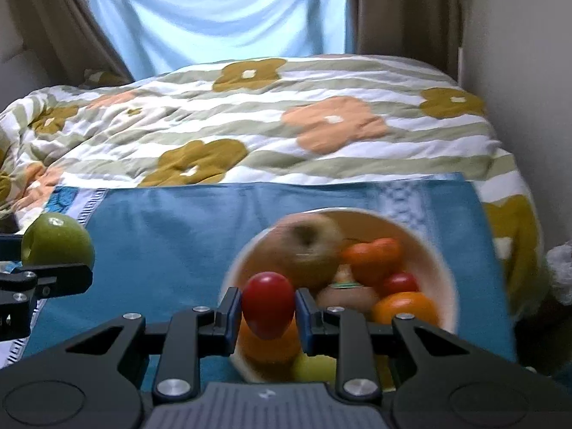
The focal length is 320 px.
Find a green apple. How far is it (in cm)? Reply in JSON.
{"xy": [53, 239], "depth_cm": 15.1}
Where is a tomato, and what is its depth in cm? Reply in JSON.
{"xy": [267, 293], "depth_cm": 13.7}
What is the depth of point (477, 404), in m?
0.044
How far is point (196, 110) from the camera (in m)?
1.030
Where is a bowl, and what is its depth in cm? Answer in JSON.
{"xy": [362, 226], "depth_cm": 31.4}
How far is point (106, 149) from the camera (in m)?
0.969
